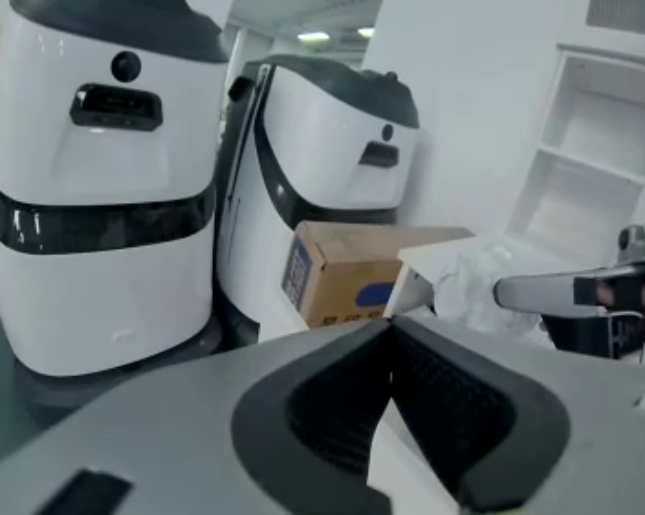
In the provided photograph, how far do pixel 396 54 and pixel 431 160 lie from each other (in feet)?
2.055

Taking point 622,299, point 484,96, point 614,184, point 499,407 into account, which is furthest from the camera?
point 484,96

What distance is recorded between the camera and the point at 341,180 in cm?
74.6

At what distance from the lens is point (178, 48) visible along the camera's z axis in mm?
419

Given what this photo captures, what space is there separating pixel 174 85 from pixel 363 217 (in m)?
0.629

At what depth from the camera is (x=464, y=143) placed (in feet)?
2.867

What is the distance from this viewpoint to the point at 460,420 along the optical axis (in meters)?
0.076

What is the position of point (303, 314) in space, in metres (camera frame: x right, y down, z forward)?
(-0.040, 0.115, 0.590)

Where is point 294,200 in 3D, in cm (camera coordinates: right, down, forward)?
(-7.9, -15.0, 75.0)

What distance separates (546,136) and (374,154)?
0.481 m

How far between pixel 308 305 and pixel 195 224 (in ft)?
1.111

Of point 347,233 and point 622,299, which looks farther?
point 347,233

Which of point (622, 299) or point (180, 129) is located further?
point (180, 129)

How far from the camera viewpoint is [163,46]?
0.398 m

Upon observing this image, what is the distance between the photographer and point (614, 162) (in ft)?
1.521

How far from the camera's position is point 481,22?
69.1 cm

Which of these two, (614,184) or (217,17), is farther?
(217,17)

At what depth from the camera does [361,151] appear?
72.4 cm

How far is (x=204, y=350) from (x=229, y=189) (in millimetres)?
501

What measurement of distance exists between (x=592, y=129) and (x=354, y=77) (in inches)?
28.66

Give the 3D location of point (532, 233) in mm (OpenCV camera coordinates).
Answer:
(638, -39, 703)

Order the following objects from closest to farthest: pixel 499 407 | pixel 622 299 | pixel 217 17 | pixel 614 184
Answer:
pixel 499 407
pixel 622 299
pixel 614 184
pixel 217 17

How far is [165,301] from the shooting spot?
0.697m
